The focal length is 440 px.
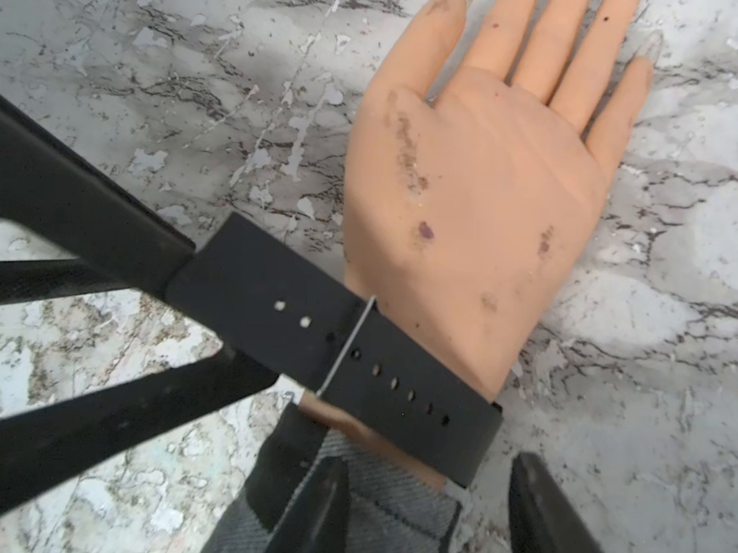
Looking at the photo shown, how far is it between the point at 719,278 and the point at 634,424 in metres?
0.06

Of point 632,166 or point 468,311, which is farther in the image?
point 632,166

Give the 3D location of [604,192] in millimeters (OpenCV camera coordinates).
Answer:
(81, -27, 142)

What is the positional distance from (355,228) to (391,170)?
0.02 meters

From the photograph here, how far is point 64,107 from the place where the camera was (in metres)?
0.21

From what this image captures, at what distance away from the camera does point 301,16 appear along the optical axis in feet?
0.66

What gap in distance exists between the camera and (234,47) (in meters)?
0.20

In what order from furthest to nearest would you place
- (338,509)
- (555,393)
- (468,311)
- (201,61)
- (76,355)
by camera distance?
(201,61), (76,355), (555,393), (468,311), (338,509)

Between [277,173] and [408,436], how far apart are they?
0.12 metres

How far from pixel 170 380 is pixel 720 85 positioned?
0.709ft

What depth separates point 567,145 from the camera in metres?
0.14

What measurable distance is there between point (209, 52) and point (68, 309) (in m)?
0.12

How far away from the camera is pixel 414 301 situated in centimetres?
12.0

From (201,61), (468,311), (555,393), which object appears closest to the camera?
(468,311)

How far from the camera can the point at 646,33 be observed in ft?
0.56

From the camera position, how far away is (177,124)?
0.20 meters

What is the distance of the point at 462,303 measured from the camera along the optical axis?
0.12 metres

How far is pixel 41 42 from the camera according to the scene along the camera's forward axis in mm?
220

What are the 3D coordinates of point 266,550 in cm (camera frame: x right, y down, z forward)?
(-1.5, 4.0, 7.6)

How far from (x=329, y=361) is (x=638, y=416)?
11.5 centimetres

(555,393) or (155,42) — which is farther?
(155,42)

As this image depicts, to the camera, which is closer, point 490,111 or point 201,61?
point 490,111

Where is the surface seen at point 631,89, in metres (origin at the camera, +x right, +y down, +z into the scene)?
(0.102, -0.067, 0.155)
